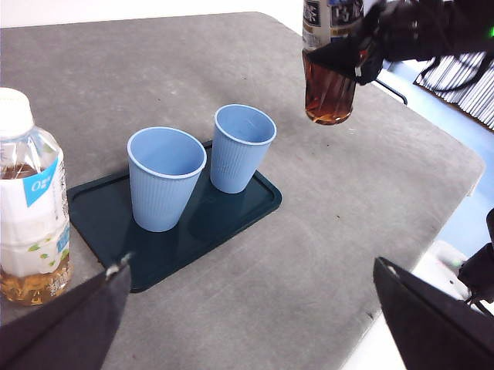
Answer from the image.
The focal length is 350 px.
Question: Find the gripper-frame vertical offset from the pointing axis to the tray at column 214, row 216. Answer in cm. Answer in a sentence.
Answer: For the arm to point straight at the tray at column 214, row 216, its up/down shift in the gripper's frame is 13.7 centimetres down.

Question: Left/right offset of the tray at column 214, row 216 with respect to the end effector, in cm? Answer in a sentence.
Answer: The TCP must translate sideways to align with the tray at column 214, row 216, by 5.3 centimetres left.

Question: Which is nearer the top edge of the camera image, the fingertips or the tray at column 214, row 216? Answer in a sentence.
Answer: The tray at column 214, row 216 is closer to the top edge than the fingertips.

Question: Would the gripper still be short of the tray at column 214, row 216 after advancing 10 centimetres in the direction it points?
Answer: Yes

